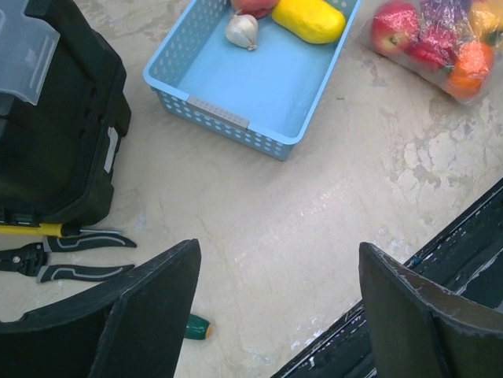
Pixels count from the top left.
Would the gripper still be short of the blue basket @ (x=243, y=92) after advancing 24 cm in the direction it points? (yes/no)
Yes
lateral delta fingertips to the garlic
Left 7.4 cm
How far into the scene is the garlic, counting from the camera?
50.5 cm
Relative to my fingertips, how far to the side is the blue basket?
Left 7.2 cm
